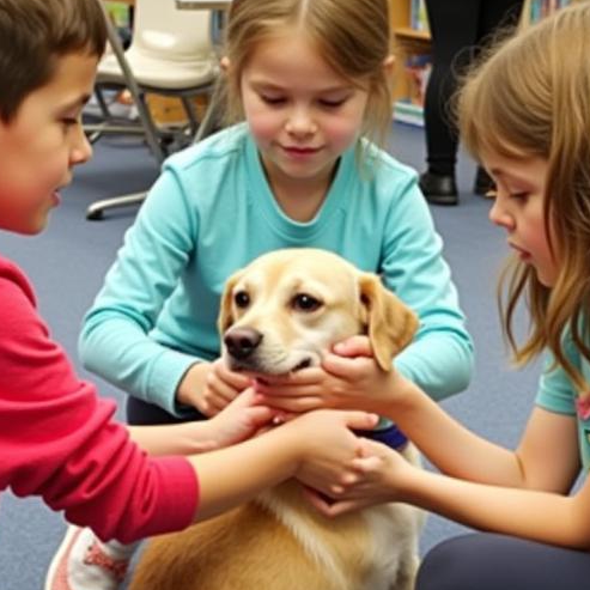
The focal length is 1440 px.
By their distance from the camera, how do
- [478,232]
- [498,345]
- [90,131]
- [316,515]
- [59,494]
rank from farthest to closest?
1. [90,131]
2. [478,232]
3. [498,345]
4. [316,515]
5. [59,494]

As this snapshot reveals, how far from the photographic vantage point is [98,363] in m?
2.08

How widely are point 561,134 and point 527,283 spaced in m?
0.34

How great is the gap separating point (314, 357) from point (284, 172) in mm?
467

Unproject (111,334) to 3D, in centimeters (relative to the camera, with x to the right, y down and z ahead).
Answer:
(-26, 6, 205)

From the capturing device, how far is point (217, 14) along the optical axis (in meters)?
5.46

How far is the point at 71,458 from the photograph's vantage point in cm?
140

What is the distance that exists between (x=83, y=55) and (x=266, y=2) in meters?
0.56

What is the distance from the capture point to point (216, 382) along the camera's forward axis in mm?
1815

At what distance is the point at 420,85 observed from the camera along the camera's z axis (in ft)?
23.8

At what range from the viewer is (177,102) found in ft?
21.6

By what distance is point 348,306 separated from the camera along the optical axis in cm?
174

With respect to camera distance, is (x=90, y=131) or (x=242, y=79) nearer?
(x=242, y=79)

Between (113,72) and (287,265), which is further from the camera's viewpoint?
(113,72)

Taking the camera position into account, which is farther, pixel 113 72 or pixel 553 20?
pixel 113 72

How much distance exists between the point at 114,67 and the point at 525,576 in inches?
159

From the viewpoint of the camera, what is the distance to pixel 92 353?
208 cm

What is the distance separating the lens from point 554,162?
150 cm

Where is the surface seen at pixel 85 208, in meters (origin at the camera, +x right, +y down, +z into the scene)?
(-0.75, -0.30, 5.19)

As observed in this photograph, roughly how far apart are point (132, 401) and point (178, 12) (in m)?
3.19

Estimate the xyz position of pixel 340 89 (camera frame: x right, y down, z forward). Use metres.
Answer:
(0.06, -0.28, 2.01)

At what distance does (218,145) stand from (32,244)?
8.42 ft

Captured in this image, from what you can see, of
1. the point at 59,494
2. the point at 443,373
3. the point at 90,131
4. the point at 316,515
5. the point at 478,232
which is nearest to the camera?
the point at 59,494
